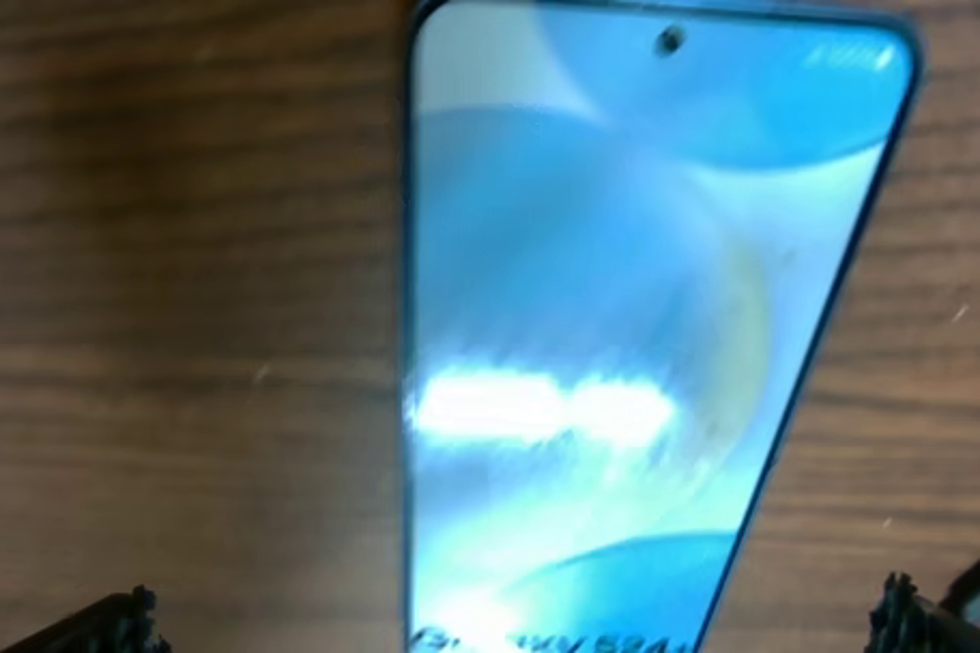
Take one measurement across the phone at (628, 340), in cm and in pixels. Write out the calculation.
Physical span: about 7.4 cm
Opposite edges: (403, 334), (815, 346)
Span in the image = sqrt((815 - 403)^2 + (346 - 334)^2) = 412 px
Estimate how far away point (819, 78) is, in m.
0.099
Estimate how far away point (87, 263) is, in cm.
12.5
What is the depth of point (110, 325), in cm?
13.2
